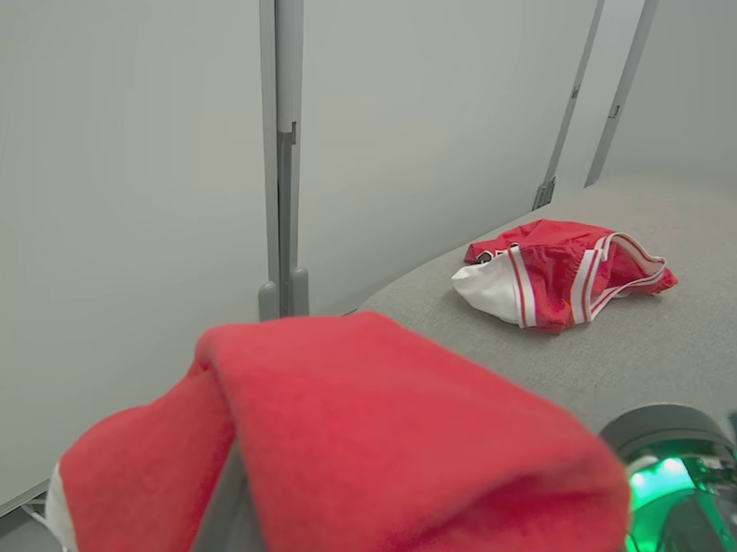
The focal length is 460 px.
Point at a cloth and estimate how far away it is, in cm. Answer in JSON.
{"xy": [552, 271], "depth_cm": 46.6}
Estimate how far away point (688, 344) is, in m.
0.46
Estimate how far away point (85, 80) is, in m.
0.48
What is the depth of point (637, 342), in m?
0.47
